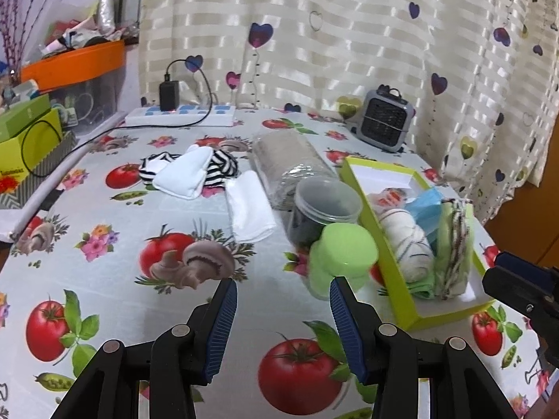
From the camera's view, is the claim 'the black-and-white striped sock at (221, 163) is not left of the green-lidded jar at (340, 256)' mistaken?
a. no
b. yes
b. yes
Which vertical line of a 3x3 composition grid lies closer to the white sock at (184, 175): left or right?
a. left
b. right
a. left
Would pushing the green-lidded jar at (340, 256) toward the white sock at (184, 175) send it rightward in this image?
a. no
b. yes
a. no
